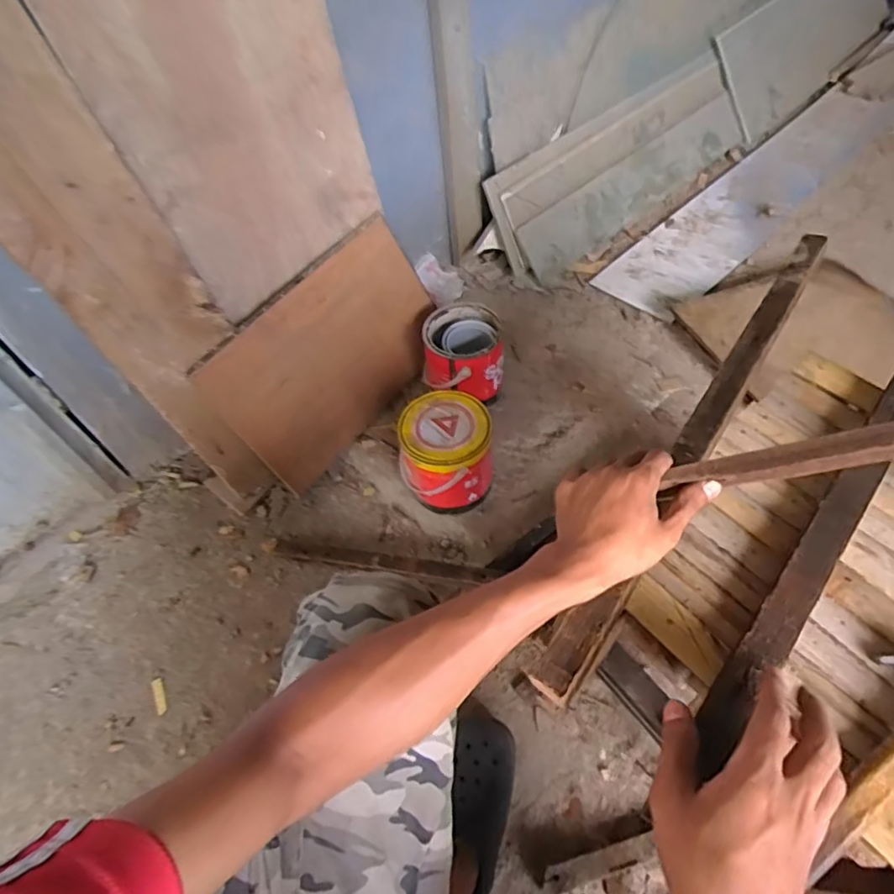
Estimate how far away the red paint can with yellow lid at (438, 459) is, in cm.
94.6
